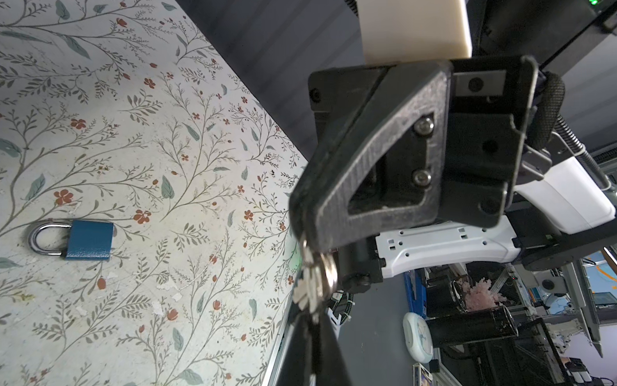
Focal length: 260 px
- Which is more close to camera, the surface at (82, 229) or the surface at (480, 243)?
A. the surface at (82, 229)
B. the surface at (480, 243)
- A
- Could you estimate how far the surface at (64, 308) is from the camera?
A. 25.0 centimeters
B. 13.9 centimeters
- A
- Distance from camera: which is greater, the surface at (459, 16) or the surface at (449, 301)?
A. the surface at (449, 301)
B. the surface at (459, 16)
- A
- Please tell me the depth of the surface at (414, 65) as seen from the camera.
A. 6.4 centimeters
B. 26.6 centimeters
C. 10.3 centimeters
D. 16.5 centimeters
- C
- Camera-to-surface at (232, 8) range?
A. 112.9 centimeters
B. 27.9 centimeters
C. 56.2 centimeters
D. 227.2 centimeters
- C
- Based on this photo, what's the distance between the surface at (459, 16) and the surface at (449, 301)?
A. 82.6 centimeters
B. 40.6 centimeters
- A
- How far apart are the surface at (82, 229) and the surface at (414, 65) in real space, point to point?
A. 47.9 centimeters
B. 32.8 centimeters
- B
